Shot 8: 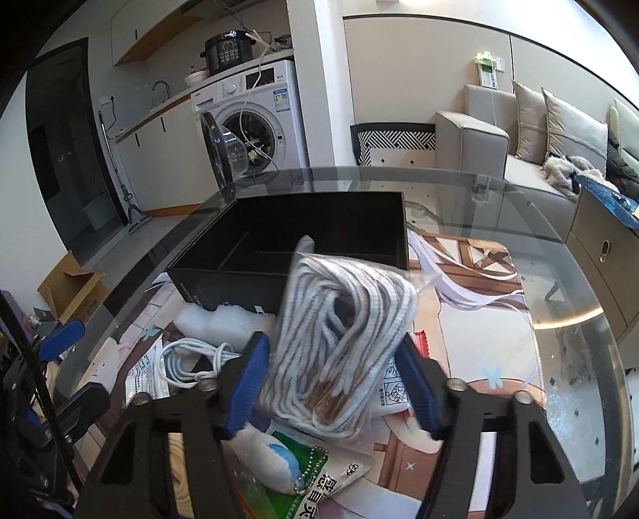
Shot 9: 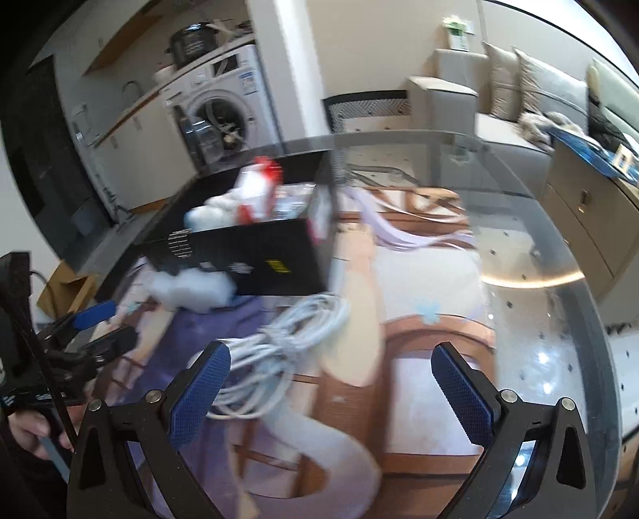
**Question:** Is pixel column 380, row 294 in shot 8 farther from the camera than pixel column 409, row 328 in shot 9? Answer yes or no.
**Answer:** No.

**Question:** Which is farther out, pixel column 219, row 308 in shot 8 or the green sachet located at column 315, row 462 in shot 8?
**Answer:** Pixel column 219, row 308 in shot 8.

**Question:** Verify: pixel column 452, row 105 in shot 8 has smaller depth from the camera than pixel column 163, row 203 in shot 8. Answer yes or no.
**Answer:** Yes.

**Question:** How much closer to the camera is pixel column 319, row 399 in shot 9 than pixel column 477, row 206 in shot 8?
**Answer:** 0.210 meters.

